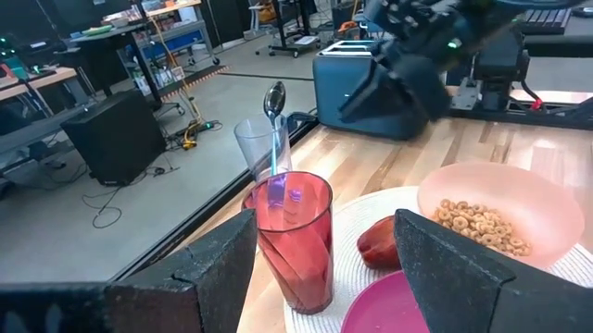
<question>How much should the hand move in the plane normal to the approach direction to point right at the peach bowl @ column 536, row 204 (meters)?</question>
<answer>0.300 m to the right; 0.121 m down</answer>
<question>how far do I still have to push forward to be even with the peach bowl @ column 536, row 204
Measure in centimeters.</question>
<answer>25.5 cm</answer>
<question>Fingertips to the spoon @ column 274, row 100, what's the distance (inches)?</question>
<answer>16.4 in</answer>
